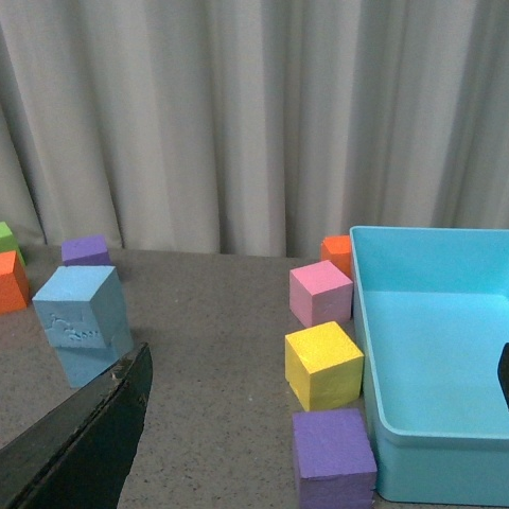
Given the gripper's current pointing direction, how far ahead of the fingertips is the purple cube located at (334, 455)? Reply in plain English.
For the fingertips to be even with the purple cube located at (334, 455), the arm must advance 12.9 cm.

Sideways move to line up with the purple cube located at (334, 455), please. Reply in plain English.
The lateral move that lines the hand up with the purple cube located at (334, 455) is 3.1 cm right.

